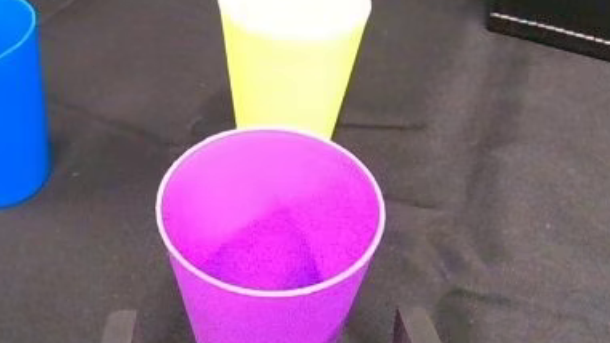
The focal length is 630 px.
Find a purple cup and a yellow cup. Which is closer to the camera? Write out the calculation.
Purple cup: at (269, 212), depth ≈ 22.0 cm
Yellow cup: at (293, 20), depth ≈ 29.8 cm
Comparison: 22.0 < 29.8
Answer: purple cup
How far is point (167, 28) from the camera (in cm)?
40.5
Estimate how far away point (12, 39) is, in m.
0.278
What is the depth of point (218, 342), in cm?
18.2
